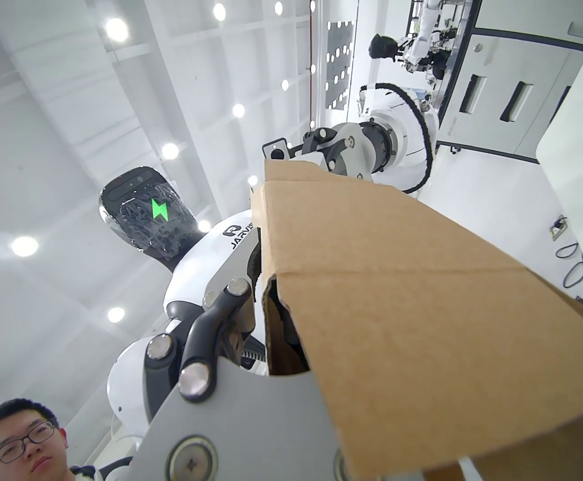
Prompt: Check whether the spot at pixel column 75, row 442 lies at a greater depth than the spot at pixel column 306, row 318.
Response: Yes

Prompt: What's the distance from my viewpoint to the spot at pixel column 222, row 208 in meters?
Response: Around 4.19 metres

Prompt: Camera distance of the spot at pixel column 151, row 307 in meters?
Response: Around 3.51 metres

